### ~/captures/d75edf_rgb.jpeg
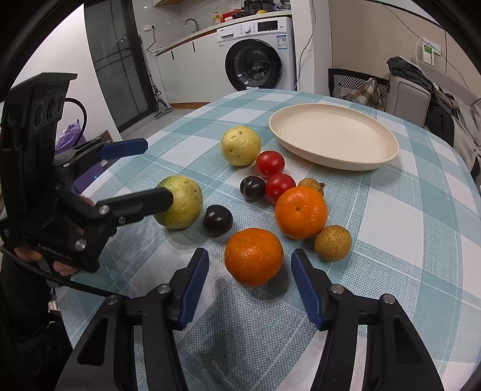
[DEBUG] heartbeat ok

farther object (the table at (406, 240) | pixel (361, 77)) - Pixel (361, 77).
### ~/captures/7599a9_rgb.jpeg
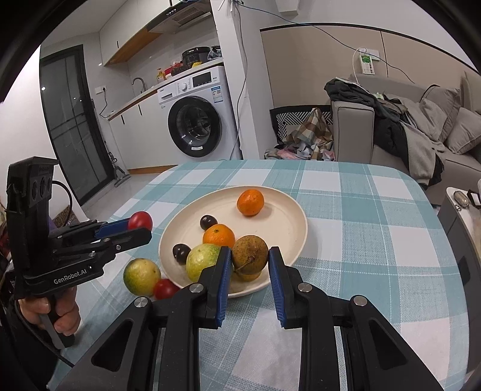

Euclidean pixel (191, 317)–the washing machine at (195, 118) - 1.623 metres.
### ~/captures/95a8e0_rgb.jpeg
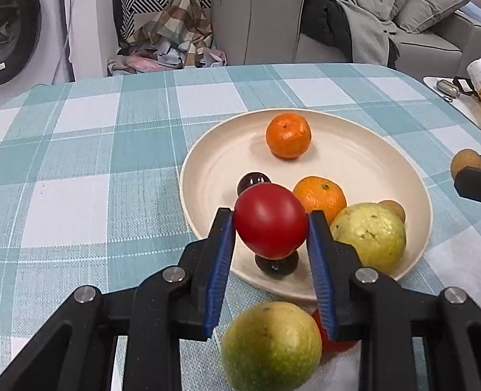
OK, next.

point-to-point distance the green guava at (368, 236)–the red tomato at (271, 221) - 0.079 metres.
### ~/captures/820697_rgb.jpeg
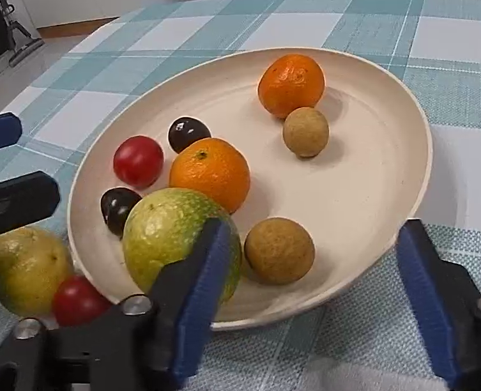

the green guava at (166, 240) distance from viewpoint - 0.141 metres.
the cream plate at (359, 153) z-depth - 0.204 metres.
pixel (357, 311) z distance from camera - 0.153 metres.
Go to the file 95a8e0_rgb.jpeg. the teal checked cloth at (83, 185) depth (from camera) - 0.234 metres.
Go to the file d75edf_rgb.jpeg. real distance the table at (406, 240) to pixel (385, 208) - 0.043 metres.
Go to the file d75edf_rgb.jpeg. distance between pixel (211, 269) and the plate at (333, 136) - 0.247 metres.
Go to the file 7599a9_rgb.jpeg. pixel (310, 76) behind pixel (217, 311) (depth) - 1.096 metres.
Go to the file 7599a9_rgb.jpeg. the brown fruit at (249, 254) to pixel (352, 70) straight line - 1.624 metres.
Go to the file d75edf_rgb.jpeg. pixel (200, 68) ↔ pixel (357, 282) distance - 2.012 metres.
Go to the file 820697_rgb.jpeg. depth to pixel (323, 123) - 0.200 metres.
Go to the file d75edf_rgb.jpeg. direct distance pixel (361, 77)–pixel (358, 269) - 1.659 metres.
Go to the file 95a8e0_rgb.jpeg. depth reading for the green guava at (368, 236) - 0.158 metres.
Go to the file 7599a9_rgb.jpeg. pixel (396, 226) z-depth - 0.206 metres.
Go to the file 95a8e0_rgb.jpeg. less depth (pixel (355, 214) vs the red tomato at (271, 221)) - The red tomato at (271, 221).
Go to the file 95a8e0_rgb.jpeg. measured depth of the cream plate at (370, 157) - 0.265 metres.
